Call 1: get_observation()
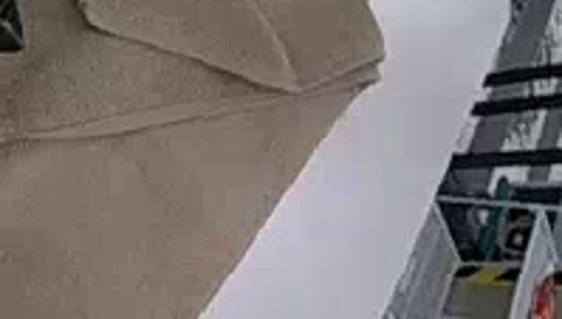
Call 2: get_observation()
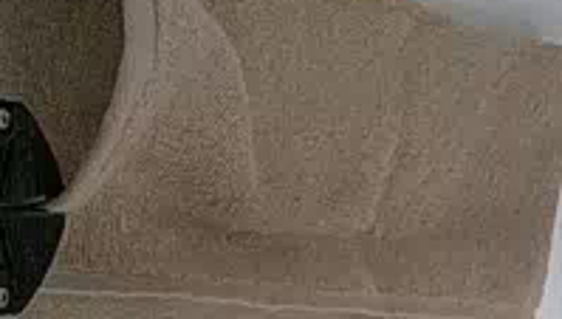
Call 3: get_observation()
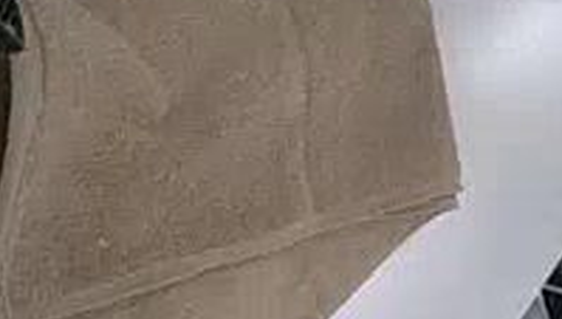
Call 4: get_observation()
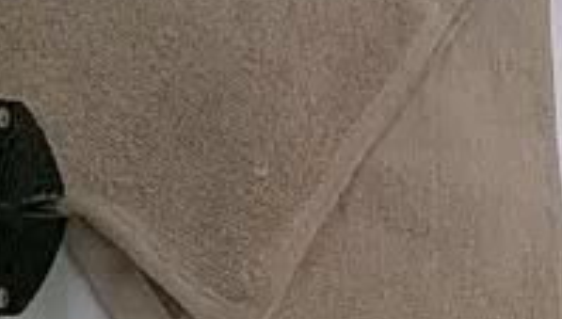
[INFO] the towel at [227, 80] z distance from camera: 9.5 inches
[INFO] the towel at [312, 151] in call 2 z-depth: 11.6 inches
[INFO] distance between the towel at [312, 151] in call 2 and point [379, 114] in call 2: 1.7 inches
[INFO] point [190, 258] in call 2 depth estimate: 10.8 inches
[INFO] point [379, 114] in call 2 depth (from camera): 12.2 inches
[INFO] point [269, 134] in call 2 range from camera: 11.1 inches
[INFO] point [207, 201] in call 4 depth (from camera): 8.5 inches
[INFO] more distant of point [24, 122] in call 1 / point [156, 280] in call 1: Point [156, 280] in call 1
